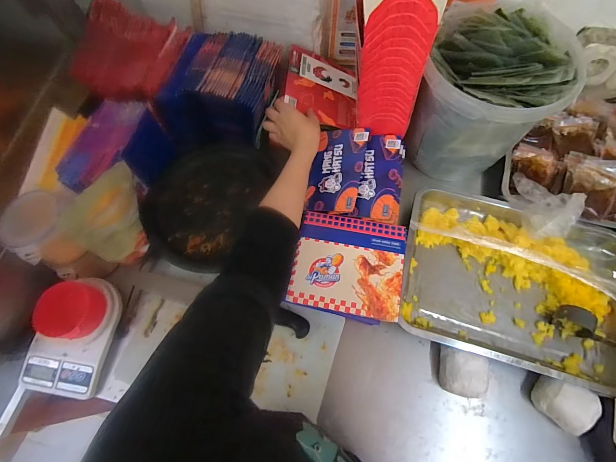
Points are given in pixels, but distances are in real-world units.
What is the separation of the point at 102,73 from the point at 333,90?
439 mm

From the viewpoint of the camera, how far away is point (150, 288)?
607 millimetres

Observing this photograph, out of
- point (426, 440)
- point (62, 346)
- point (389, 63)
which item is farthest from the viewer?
point (62, 346)

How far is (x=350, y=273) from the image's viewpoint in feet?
1.638

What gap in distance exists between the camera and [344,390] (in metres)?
0.526

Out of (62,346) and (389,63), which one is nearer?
(389,63)

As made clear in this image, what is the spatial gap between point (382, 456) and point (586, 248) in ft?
1.783

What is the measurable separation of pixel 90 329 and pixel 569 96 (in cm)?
87.0

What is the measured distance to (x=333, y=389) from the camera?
1.725 feet

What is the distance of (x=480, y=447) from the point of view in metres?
0.488

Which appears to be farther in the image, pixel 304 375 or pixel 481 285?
pixel 481 285

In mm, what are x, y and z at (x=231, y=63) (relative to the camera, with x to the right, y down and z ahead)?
(-144, -317, 576)

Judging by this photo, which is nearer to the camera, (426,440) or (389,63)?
(389,63)

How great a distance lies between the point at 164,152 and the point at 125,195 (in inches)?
6.76

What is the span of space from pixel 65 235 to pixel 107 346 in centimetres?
22.4

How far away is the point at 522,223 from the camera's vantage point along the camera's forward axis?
0.574 metres

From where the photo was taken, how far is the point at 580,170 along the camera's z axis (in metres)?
0.581

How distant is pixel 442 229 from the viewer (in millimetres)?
599

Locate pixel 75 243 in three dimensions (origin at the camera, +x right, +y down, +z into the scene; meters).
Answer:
(-0.379, 0.020, 0.497)

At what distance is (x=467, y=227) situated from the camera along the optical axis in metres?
0.595

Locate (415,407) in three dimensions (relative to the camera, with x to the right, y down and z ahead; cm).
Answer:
(17.9, 29.5, 50.9)

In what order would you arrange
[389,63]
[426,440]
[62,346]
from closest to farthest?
1. [389,63]
2. [426,440]
3. [62,346]

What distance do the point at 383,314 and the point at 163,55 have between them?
2.065 ft
